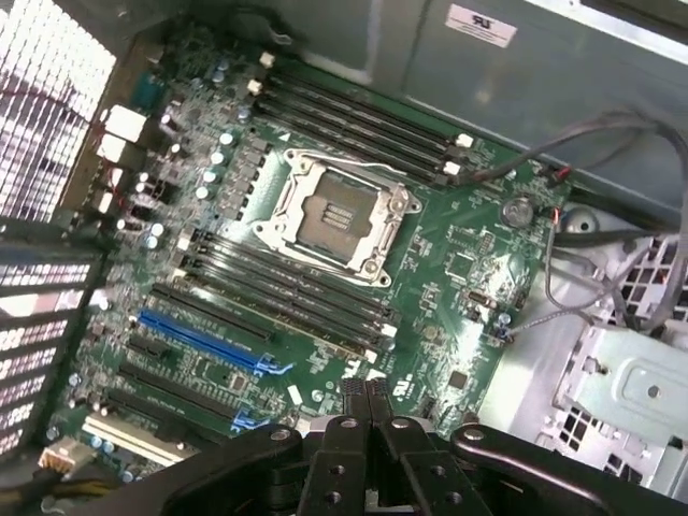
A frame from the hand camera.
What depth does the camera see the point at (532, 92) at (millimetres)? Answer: Approximately 226 millimetres
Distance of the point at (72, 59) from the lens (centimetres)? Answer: Approximately 23.4 centimetres
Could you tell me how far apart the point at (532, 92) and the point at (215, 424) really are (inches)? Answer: Approximately 11.5 inches
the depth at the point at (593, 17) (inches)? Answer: Approximately 5.9 inches
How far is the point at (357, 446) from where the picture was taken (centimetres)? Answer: Approximately 9.5 centimetres
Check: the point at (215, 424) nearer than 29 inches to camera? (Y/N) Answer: Y
